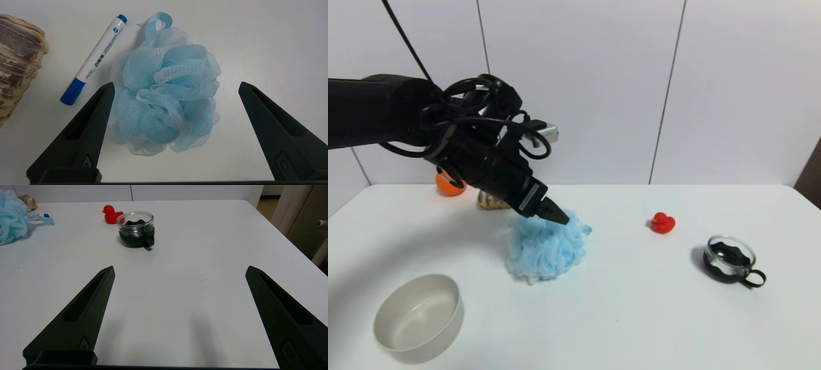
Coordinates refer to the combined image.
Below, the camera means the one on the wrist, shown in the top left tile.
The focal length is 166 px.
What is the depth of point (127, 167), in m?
0.27
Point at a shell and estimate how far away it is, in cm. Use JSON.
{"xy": [17, 58], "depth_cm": 20.5}
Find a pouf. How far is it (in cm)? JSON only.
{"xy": [164, 90], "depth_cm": 14.5}
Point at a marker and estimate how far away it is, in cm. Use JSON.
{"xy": [93, 60], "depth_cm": 24.6}
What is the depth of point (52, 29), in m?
0.25
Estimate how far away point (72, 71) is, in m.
0.26
